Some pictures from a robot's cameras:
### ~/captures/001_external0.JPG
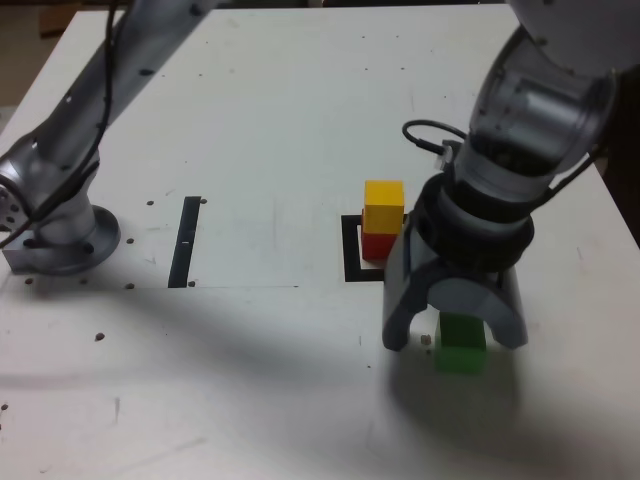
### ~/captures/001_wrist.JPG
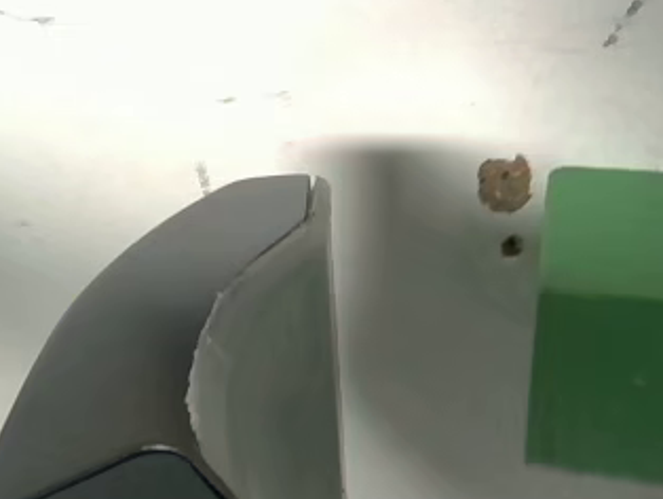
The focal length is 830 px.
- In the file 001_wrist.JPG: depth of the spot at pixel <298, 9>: 153mm.
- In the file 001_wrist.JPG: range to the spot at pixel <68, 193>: 191mm.
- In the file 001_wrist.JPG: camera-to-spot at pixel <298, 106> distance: 164mm.
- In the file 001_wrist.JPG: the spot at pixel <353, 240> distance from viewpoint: 179mm.
